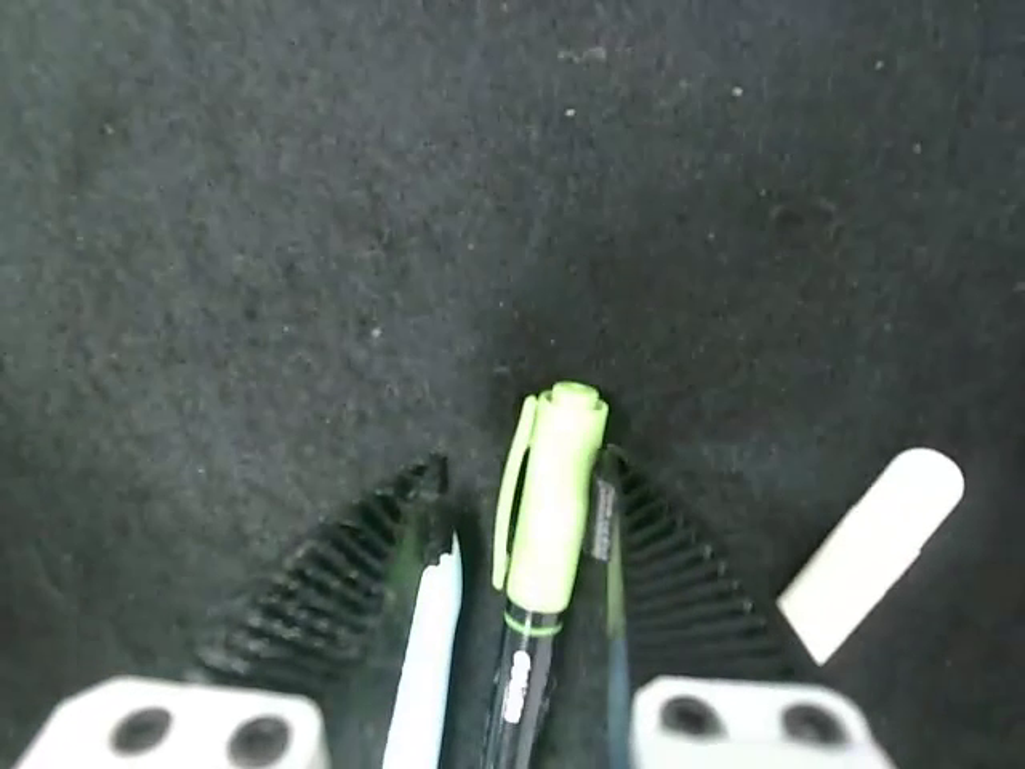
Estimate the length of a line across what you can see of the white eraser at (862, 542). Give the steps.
Physical size ≈ 1.4 cm
Edge pixels: (839, 522), (901, 576)
Size in pixels = √((901 - 839)² + (576 - 522)²) = 82 px
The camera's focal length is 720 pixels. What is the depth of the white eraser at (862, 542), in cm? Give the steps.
Depth = focal length × physical size / size in pixels = 720 × 1.4 / 82 = 12.3 cm
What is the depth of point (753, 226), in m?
0.12
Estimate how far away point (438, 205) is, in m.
0.12
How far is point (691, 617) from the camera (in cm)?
9.2
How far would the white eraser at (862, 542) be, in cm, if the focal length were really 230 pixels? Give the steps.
Depth = focal length × physical size / size in pixels = 230 × 1.4 / 82 = 3.9 cm
